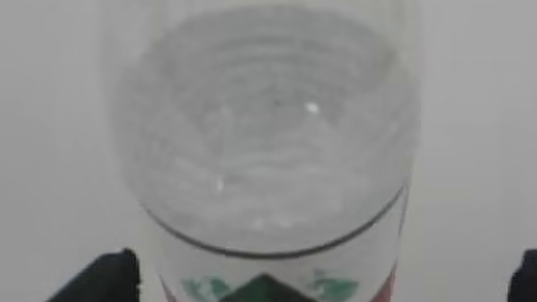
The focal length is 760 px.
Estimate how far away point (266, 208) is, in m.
0.139
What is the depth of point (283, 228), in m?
0.143
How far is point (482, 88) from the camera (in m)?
0.347
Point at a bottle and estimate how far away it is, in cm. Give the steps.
Location: (264, 28)
Edges: (108, 109), (420, 109)
Span in pixels = 420 − 108 = 312 px
Actual span ≈ 13.9 cm
Depth = focal length × actual span / span in pixels = 760 × 13.9 / 312 = 33.9 cm
